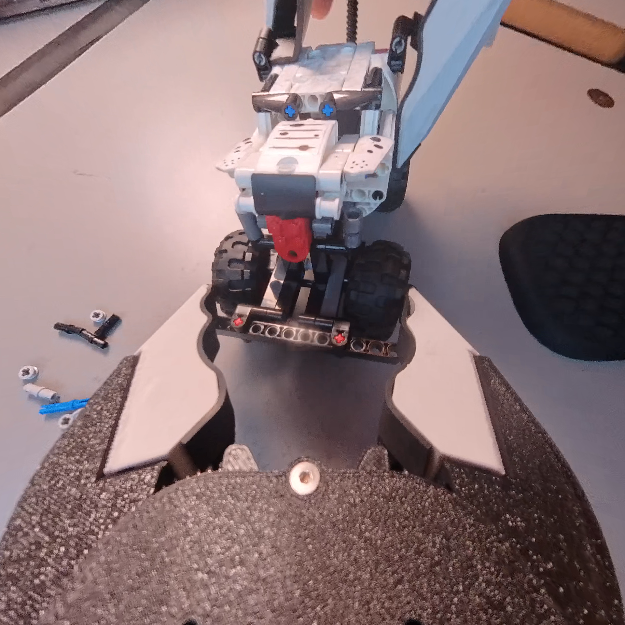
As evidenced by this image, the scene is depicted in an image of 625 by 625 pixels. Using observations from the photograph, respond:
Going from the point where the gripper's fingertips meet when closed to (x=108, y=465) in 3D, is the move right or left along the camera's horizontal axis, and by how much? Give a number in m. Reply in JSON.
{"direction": "left", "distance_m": 0.045}

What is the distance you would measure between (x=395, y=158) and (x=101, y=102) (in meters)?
0.265

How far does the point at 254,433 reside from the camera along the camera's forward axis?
0.159 metres

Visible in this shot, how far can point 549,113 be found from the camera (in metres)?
0.303

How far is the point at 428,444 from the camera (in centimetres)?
6.2

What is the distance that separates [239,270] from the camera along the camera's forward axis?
0.128 meters

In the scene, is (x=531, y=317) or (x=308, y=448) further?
(x=531, y=317)

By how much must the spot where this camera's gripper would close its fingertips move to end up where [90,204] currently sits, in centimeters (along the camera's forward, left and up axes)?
(4.2, 16.5, 6.6)

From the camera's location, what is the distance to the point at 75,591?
1.54 inches

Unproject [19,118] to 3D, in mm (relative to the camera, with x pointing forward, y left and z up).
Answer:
(212, 237, 157)

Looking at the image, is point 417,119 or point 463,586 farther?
point 417,119

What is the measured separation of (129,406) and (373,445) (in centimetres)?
14.2

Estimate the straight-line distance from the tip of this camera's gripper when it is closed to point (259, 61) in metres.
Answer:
0.116

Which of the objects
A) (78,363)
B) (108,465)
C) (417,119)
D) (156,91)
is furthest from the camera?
(156,91)

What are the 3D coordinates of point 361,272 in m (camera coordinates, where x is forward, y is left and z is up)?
(0.122, -0.023, 0.018)

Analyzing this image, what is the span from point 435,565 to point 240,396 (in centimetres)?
14.0

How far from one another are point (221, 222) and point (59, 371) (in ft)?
0.460

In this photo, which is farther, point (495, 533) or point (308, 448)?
point (308, 448)

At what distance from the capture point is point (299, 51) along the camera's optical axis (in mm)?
129

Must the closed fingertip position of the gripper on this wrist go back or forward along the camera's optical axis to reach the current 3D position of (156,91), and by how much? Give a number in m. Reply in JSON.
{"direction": "forward", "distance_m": 0.087}

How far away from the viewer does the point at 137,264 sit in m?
0.184

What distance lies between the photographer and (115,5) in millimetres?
272

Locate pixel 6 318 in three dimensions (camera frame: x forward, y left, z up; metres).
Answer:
(0.162, 0.189, -0.004)

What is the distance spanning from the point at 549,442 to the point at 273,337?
0.320 ft

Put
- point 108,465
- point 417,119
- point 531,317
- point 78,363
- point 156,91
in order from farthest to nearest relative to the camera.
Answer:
point 156,91
point 531,317
point 78,363
point 417,119
point 108,465

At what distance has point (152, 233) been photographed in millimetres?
194

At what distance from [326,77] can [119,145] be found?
0.640ft
